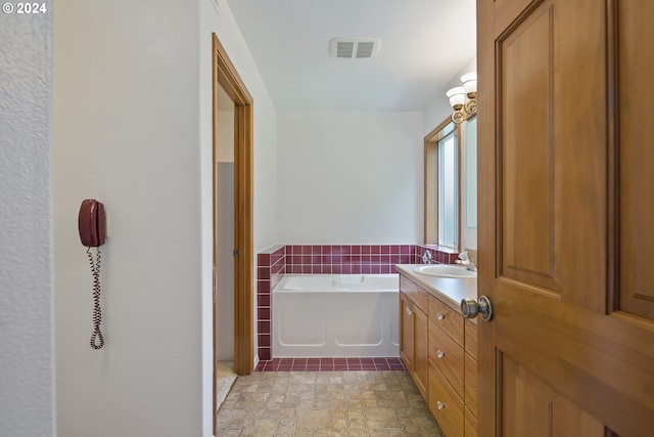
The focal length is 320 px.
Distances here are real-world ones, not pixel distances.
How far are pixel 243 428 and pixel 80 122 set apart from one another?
6.07ft

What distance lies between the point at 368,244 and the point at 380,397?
5.90 feet

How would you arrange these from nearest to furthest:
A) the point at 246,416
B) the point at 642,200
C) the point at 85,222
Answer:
the point at 642,200
the point at 85,222
the point at 246,416

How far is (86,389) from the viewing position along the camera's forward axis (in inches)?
58.6

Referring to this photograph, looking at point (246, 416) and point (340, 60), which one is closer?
point (246, 416)

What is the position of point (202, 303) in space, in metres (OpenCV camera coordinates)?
(-0.58, 0.40, 1.50)

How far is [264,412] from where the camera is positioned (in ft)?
6.70

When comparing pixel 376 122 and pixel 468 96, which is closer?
pixel 468 96

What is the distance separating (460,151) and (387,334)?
1.74 metres

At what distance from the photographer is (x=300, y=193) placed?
148 inches

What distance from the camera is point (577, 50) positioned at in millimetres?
580

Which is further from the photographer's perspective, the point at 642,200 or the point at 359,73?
the point at 359,73

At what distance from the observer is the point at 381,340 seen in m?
2.86

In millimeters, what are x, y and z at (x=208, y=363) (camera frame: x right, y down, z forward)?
(-578, 711, 1565)

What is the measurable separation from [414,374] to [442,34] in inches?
92.8

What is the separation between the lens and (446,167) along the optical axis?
351cm

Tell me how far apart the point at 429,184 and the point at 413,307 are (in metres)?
1.79

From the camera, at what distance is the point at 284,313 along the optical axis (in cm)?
284

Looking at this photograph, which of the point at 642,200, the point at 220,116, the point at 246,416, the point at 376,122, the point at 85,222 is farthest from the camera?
the point at 376,122

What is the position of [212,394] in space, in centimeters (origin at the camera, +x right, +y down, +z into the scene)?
(-58, 89, 162)

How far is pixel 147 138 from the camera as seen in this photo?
1.48m

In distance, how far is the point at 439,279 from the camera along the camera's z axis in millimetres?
2025

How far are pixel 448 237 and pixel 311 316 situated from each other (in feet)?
5.57
